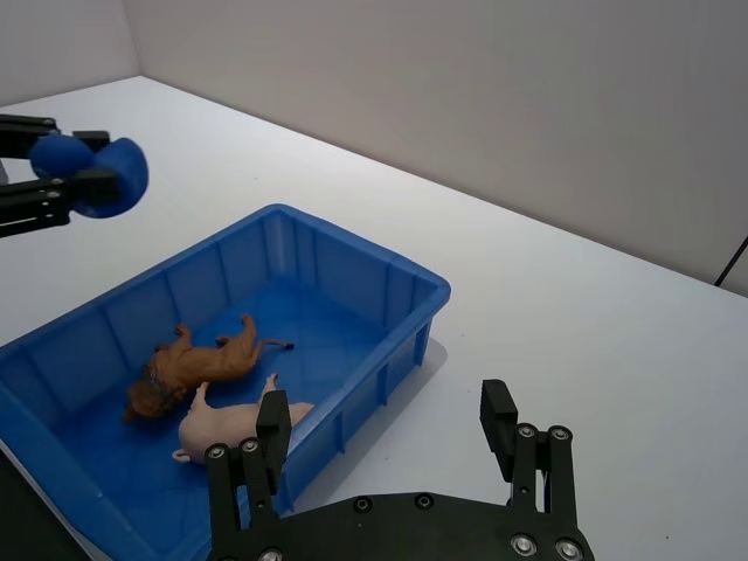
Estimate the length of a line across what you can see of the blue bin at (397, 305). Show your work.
True size ~ 25.4 cm
Edge pixels: (39, 486), (438, 275)
Size in the image = sqrt((438 - 39)**2 + (486 - 275)**2) = 451 px
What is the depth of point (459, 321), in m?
0.40
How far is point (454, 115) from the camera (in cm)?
53.9
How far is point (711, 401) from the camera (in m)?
0.34
